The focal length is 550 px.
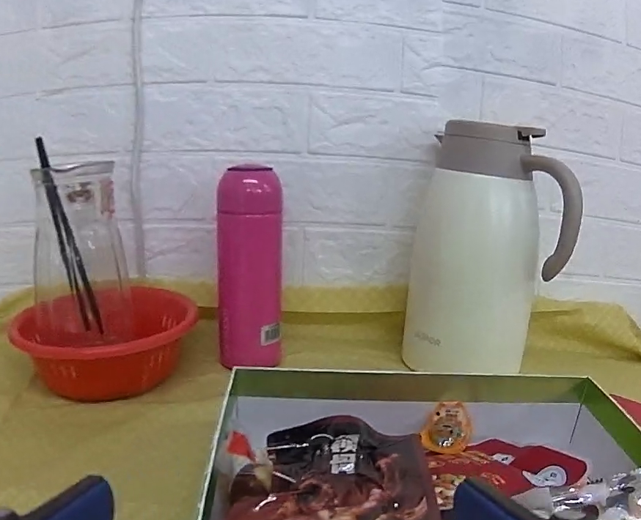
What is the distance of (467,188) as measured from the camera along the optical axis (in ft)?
1.651

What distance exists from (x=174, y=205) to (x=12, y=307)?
23.6 centimetres

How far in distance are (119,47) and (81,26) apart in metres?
0.053

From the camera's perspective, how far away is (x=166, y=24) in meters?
0.537

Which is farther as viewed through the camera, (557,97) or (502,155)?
(557,97)

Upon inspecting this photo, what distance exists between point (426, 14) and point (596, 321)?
41.8 centimetres

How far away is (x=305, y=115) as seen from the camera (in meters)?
0.577

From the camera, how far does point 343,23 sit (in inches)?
21.84

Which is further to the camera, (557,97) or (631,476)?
(557,97)

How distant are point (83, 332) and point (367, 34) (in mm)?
420

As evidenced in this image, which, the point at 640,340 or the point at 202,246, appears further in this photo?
the point at 640,340

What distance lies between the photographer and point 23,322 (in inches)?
18.53

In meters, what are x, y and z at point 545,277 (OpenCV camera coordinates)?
(0.214, 0.011, 0.492)

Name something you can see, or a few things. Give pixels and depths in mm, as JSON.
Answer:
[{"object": "dark pouch", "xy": [334, 486], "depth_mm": 262}]

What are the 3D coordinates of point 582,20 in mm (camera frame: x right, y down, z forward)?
(318, -304, 570)

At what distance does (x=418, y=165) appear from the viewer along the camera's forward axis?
0.600m

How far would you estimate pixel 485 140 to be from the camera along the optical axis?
494 mm

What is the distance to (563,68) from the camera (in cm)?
58.4
